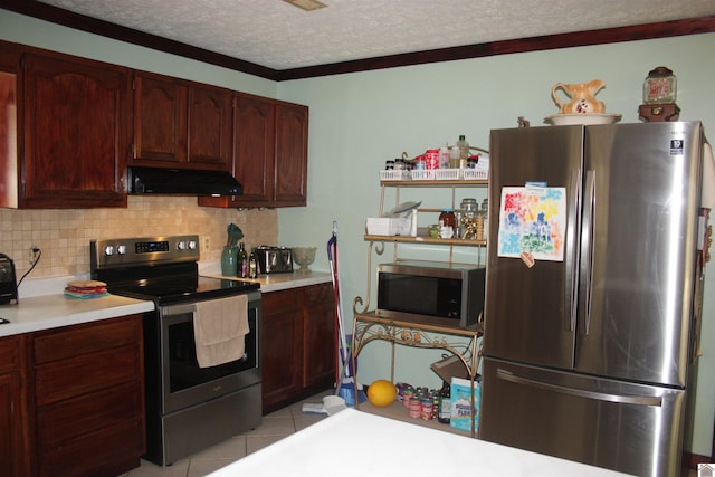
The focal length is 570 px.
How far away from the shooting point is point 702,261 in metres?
2.72

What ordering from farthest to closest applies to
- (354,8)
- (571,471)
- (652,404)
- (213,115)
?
(213,115) → (354,8) → (652,404) → (571,471)

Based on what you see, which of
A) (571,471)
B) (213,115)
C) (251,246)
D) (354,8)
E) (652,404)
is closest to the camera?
(571,471)

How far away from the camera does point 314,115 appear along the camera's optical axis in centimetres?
447

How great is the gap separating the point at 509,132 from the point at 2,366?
2.54m

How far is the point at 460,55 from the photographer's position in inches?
148

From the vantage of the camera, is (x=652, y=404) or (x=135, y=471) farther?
(x=135, y=471)

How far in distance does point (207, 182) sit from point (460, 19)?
1792mm

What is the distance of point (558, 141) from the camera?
8.86 ft

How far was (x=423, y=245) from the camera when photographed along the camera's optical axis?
3.95 metres

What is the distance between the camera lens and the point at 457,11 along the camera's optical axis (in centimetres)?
303

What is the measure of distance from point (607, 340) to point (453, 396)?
41.3 inches

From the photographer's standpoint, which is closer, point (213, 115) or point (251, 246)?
point (213, 115)

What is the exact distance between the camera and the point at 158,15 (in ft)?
10.5

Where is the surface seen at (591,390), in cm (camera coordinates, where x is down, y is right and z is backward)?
(71, 109, -267)

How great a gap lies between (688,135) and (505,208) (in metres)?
0.84

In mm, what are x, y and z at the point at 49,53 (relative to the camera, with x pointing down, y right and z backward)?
(-912, -1513, -2820)

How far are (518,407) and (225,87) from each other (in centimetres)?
284

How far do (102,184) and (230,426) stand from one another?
1583mm

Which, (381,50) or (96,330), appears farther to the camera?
(381,50)

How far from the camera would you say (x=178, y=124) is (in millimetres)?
3461

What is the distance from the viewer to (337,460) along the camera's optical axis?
128 centimetres

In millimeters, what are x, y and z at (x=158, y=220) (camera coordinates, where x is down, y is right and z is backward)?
(-118, -1314, -3779)
